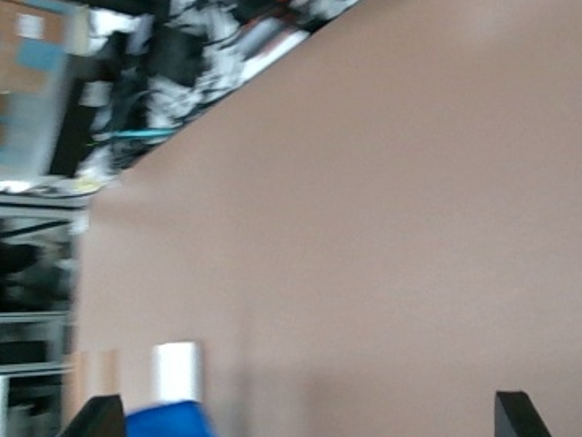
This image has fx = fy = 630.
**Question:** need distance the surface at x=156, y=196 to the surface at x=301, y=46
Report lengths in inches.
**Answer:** 18 inches

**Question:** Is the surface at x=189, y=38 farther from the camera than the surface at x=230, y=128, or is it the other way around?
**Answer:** the surface at x=189, y=38

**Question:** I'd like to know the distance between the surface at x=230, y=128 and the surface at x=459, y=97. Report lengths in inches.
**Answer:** 16 inches

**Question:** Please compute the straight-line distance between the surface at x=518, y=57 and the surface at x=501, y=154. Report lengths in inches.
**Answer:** 3 inches

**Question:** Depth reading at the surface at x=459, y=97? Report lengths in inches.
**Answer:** 19 inches

